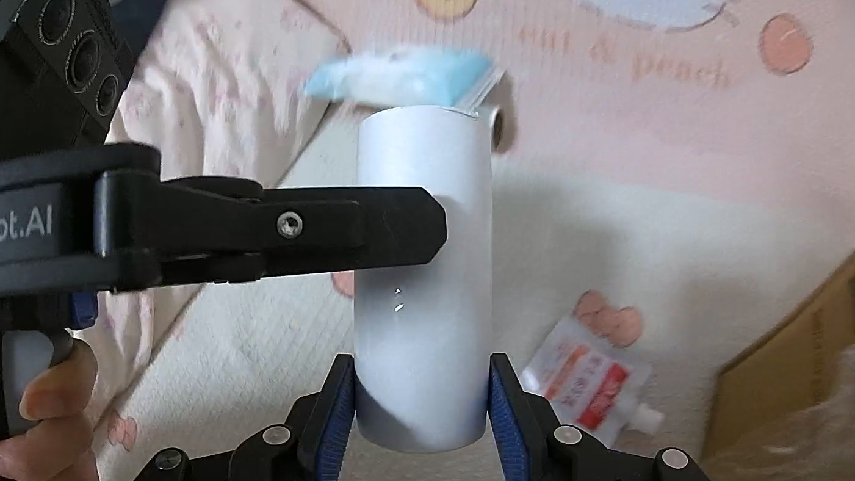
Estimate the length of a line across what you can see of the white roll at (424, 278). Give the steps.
Physical size: about 4.1 cm
Edges: (356, 278), (491, 278)
Apparent size = 491 - 356 = 135 px
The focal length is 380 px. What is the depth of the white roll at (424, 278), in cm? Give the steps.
Distance = focal length * physical size / apparent size = 380 * 4.1 / 135 = 11.5 cm
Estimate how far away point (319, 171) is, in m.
0.390
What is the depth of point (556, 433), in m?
0.079
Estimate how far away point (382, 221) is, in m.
0.088
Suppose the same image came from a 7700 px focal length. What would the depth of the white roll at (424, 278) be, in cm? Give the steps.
Distance = focal length * physical size / apparent size = 7700 * 4.1 / 135 = 233.9 cm
